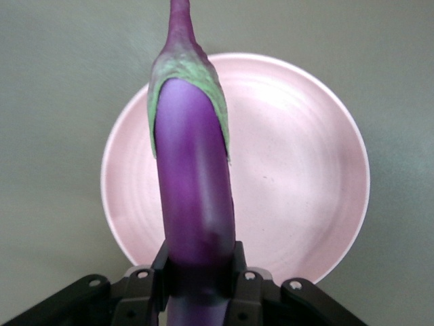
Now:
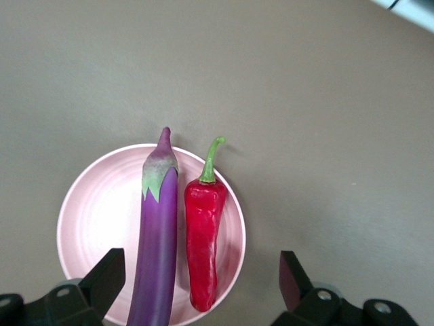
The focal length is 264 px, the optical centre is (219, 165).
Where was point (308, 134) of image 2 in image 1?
out of view
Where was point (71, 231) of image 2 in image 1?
[120, 202]
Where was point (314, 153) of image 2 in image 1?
out of view
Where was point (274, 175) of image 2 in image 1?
[395, 82]
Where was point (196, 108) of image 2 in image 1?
out of view
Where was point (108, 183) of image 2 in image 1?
hidden
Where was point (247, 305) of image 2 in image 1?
[359, 262]
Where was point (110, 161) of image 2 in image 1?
hidden
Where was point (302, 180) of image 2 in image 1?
out of view
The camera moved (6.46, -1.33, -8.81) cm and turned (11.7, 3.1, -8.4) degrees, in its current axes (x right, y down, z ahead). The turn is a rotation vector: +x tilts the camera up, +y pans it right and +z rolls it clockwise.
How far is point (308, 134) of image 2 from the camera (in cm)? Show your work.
Same point in image 1: out of view, so can't triangulate
Estimated depth ≈ 30.0 cm
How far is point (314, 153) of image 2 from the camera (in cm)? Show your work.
Same point in image 1: out of view, so can't triangulate
Estimated depth ≈ 30.0 cm
